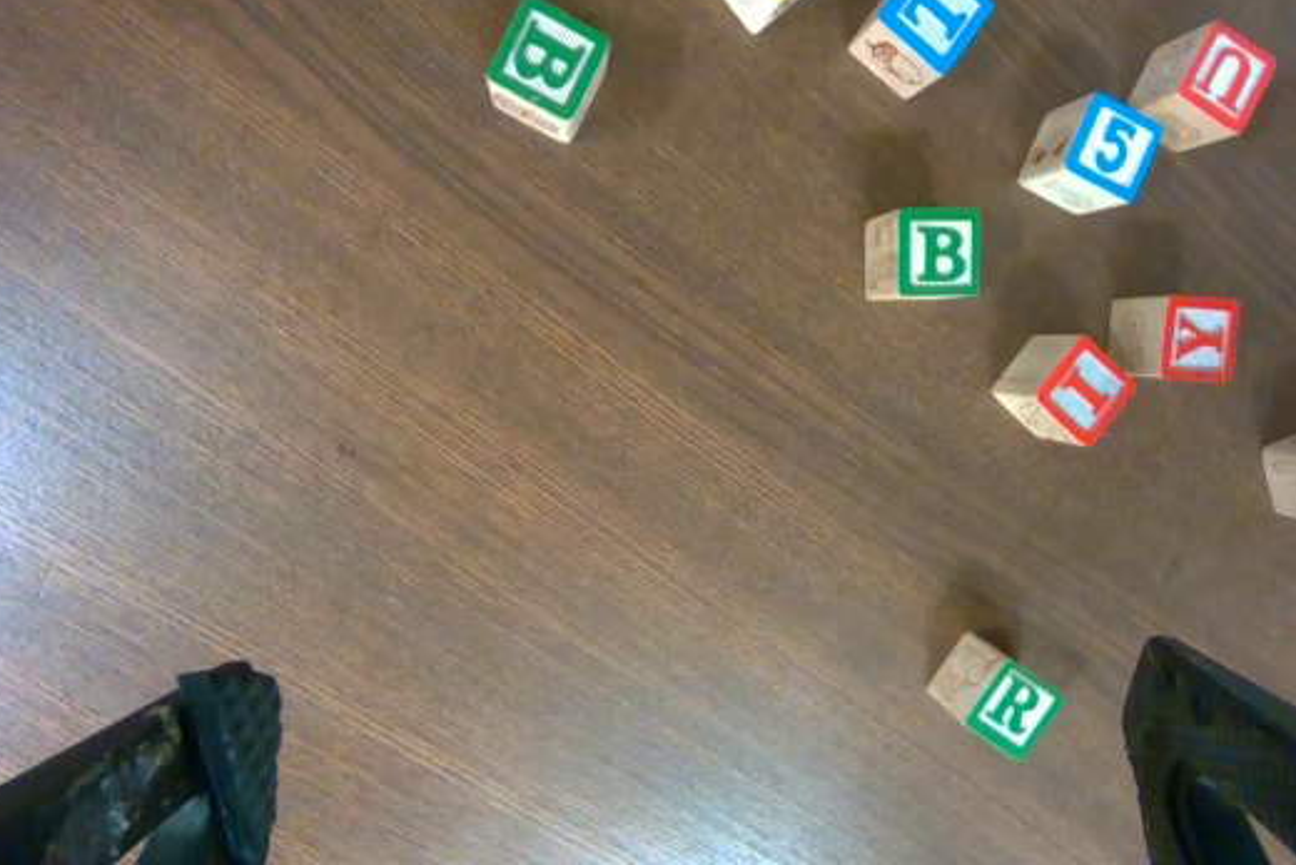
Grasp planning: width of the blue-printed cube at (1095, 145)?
4.2 cm
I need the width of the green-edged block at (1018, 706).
2.8 cm
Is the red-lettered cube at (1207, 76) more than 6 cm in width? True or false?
False
